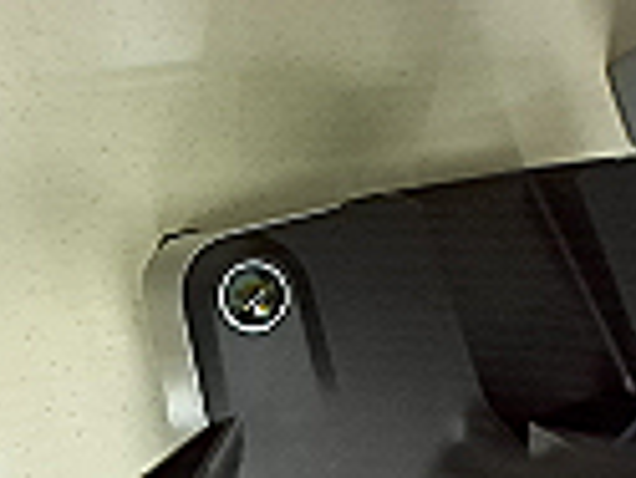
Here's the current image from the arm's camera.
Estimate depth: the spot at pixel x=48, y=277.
About 56.4 cm from the camera.
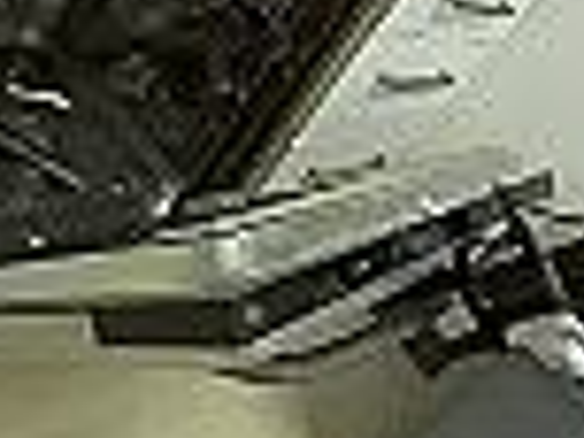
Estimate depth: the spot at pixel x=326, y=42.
About 110.4 cm from the camera.
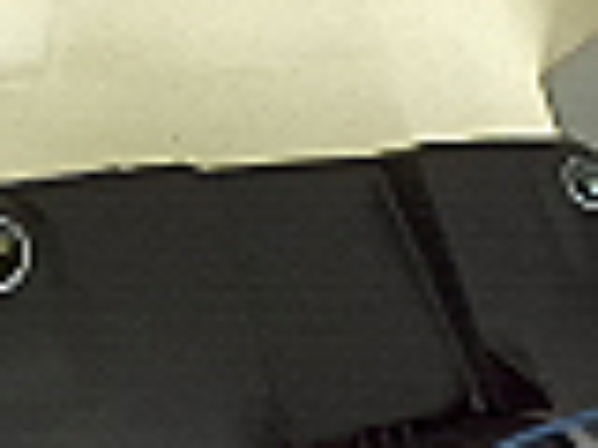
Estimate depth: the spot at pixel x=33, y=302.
About 43.9 cm from the camera.
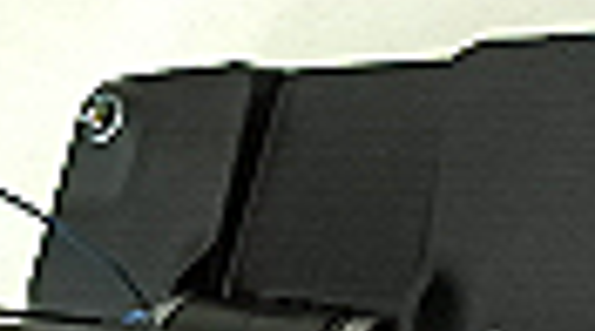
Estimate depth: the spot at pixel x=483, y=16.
About 80.5 cm from the camera.
